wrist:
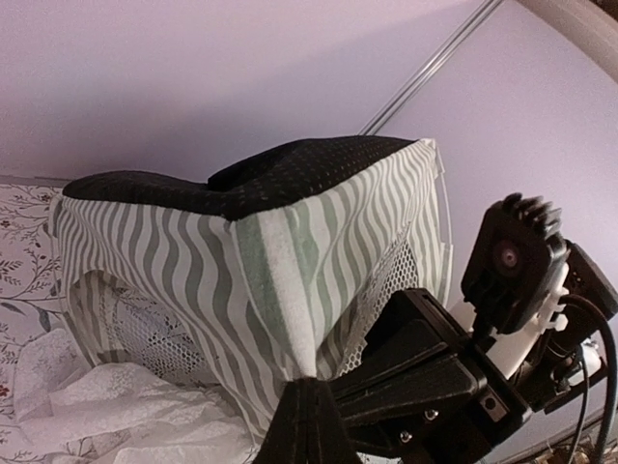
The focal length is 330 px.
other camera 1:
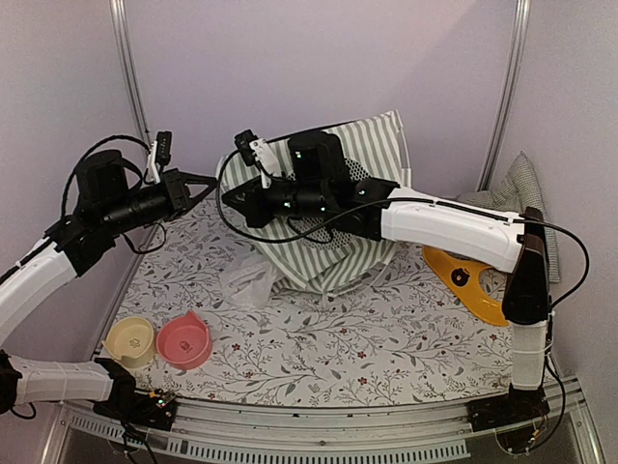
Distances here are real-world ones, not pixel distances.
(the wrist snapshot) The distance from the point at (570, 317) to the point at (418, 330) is 106 mm.
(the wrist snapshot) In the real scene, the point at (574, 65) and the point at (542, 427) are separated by 953 mm, point to point.
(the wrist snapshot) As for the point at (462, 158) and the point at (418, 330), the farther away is the point at (462, 158).
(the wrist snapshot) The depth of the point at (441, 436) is 135 mm.
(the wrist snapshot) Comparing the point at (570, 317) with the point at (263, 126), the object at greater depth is the point at (263, 126).
